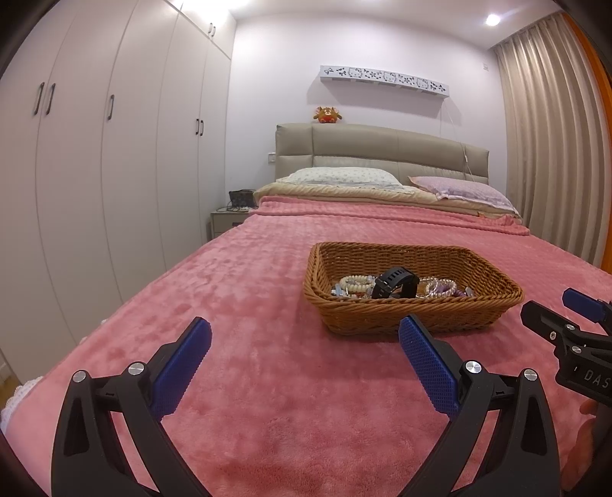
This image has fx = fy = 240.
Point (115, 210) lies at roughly 0.808 meters from the camera.
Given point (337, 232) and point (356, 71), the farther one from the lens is point (356, 71).
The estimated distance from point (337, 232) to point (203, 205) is 1.324 meters.
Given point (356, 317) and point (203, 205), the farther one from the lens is point (203, 205).
